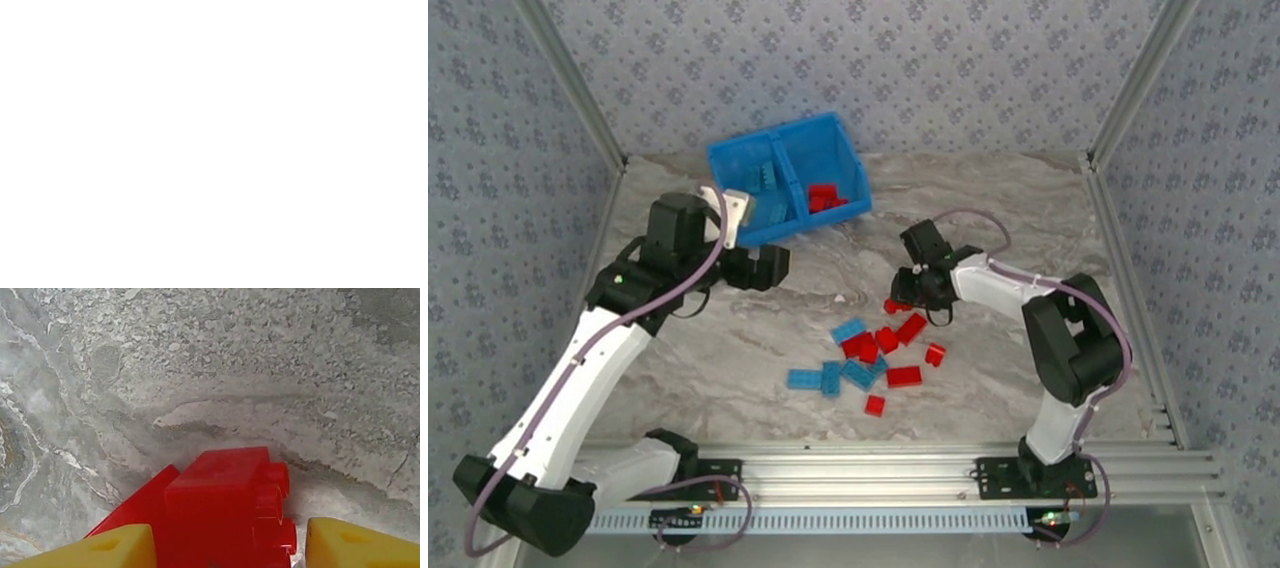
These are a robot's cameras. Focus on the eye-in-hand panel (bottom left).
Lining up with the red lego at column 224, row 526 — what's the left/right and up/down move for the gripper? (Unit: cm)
left 0.1 cm; up 0.7 cm
